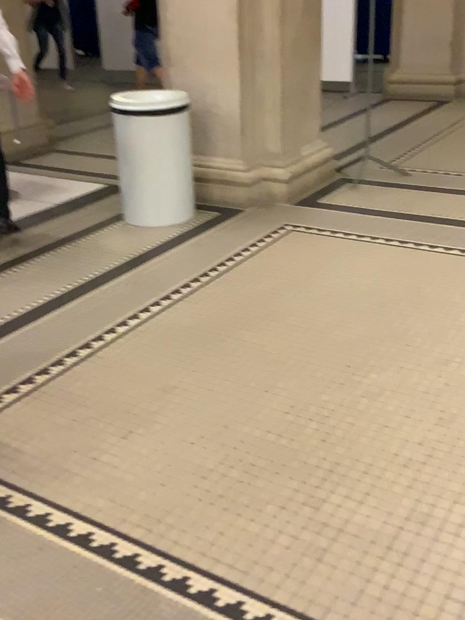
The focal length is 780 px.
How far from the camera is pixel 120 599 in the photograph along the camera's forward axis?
189cm

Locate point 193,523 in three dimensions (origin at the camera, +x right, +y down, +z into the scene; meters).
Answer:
(-0.11, 0.59, 2.14)

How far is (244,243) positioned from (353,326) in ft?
3.76

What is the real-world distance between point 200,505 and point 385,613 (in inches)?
23.9

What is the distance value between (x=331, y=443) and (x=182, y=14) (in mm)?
3161

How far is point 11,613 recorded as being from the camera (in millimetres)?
1850

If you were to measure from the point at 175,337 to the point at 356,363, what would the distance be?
742 millimetres

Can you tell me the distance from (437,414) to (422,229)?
1.95 metres

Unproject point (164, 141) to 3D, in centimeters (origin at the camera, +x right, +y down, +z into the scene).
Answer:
(-39, -96, 440)

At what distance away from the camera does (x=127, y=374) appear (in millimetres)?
2902

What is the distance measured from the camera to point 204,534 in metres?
2.10

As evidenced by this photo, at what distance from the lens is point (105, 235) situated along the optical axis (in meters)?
4.39

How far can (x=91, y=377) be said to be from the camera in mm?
2883

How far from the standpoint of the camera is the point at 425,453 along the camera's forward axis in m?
2.40

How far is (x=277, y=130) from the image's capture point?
4.92m

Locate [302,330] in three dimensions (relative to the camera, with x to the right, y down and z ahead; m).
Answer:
(0.29, 0.08, 3.21)

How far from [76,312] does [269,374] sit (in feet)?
3.34

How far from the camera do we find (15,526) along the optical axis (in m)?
2.14
